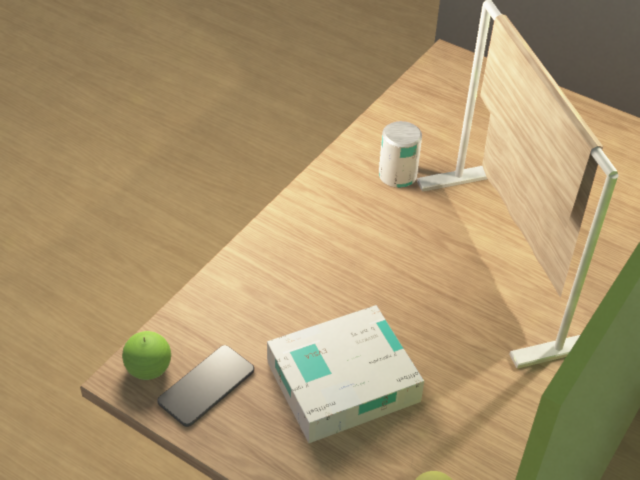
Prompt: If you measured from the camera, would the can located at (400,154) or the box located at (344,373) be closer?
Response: That would be the box.

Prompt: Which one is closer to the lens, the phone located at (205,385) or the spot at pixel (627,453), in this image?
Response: The phone located at (205,385), it seems.

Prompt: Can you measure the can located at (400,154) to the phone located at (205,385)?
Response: approx 0.6m

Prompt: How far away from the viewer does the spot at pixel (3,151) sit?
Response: It's about 2.9m away.

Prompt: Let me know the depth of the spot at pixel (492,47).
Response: Depth: 1.7m.

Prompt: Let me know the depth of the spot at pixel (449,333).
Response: Around 1.7m.

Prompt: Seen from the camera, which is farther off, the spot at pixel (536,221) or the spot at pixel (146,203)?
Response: My answer is the spot at pixel (146,203).

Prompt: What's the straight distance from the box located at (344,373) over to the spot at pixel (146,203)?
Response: My estimate is 1.4m.

